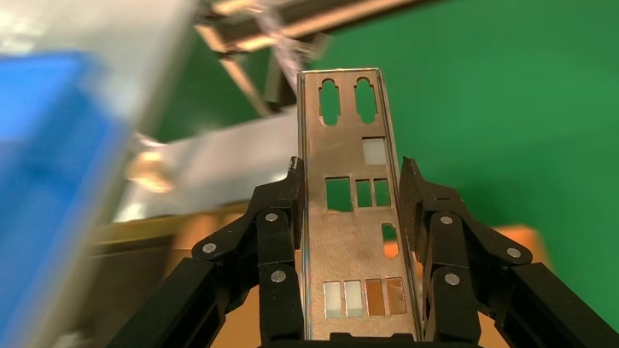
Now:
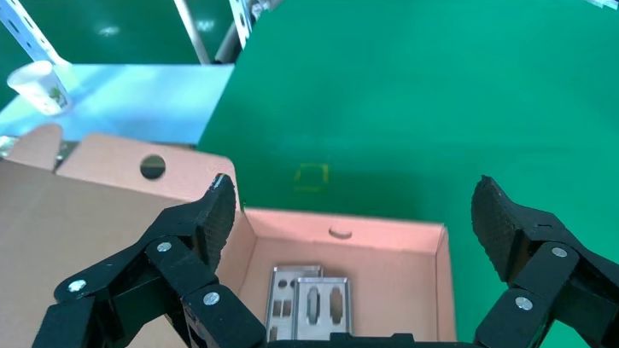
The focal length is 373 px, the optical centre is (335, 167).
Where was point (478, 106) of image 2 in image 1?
[531, 104]
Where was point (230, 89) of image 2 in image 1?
hidden
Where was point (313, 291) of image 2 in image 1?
hidden
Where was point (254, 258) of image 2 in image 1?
hidden
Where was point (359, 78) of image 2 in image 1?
[416, 104]
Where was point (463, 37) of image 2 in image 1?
[499, 40]
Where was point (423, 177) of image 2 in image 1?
[500, 183]
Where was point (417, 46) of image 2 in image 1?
[460, 60]
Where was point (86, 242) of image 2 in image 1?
hidden
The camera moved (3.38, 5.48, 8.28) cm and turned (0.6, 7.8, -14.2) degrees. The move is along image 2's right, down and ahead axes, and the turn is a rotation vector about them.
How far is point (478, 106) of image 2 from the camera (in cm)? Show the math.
In image 1: (531, 104)
Lens distortion: small
With the camera's turn undone = (531, 104) rotated by (-0.6, -7.8, 14.2) degrees = (479, 153)
Shift in y = 153 − 106 = 47 px
Pixels from centre = 153 − 167 = -14 px
Depth = (focal length × move down − pixels from centre × move ahead) ÷ shift = (373 × 5.48 − (-14) × 8.28) ÷ 47 = (2044.04 − (-115.92)) ÷ 47 = 2159.96 ÷ 47 = 46.0 cm
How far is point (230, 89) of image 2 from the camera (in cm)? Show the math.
In image 1: hidden, so can't triangulate
Estimated depth ≈ 50.5 cm
